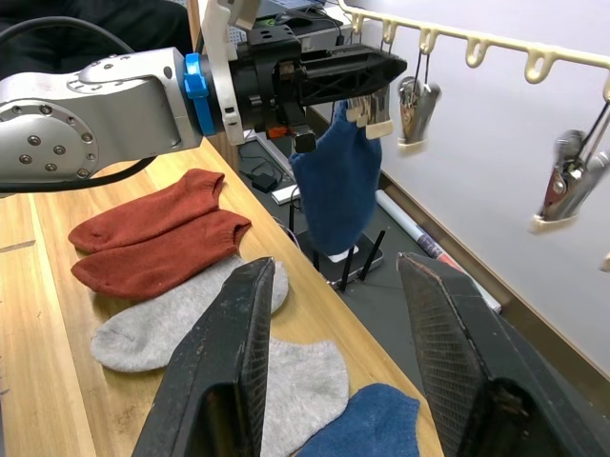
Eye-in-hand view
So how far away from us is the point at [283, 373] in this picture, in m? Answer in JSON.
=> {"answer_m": 0.32}
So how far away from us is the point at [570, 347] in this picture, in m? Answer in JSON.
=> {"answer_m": 0.96}
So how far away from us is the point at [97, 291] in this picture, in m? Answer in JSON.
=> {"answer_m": 0.36}
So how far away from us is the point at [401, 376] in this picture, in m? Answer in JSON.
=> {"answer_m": 0.33}
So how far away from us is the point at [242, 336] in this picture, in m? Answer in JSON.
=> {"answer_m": 0.07}
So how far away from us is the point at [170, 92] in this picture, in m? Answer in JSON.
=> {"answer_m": 0.22}
